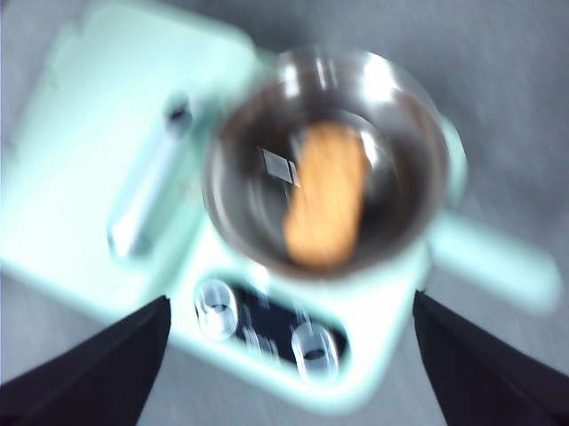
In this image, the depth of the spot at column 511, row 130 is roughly 373 mm.
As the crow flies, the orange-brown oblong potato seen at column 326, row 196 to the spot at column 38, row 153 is 248 mm.
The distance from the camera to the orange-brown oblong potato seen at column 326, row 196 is 255 mm.
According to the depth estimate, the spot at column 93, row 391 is 83 mm from the camera.
